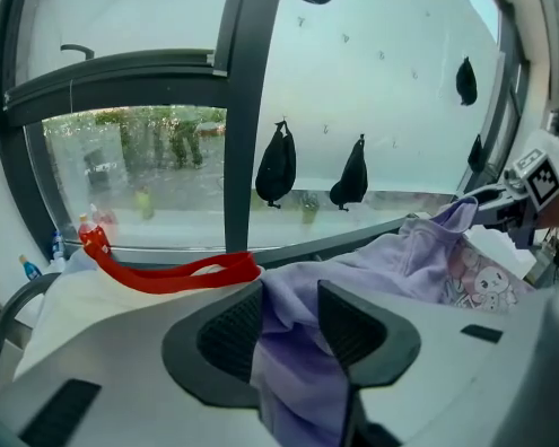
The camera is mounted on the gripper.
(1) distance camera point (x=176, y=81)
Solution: Around 0.278m.
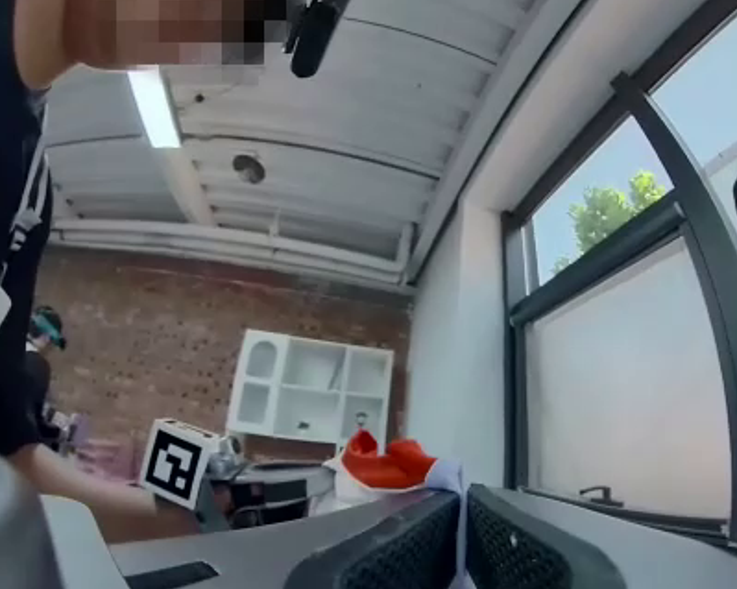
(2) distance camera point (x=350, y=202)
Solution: Around 2.184m.
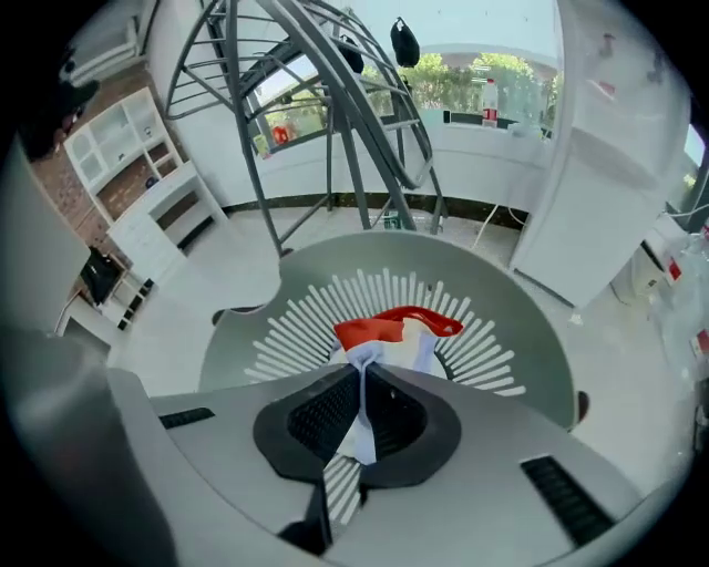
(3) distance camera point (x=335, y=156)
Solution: Around 0.714m.
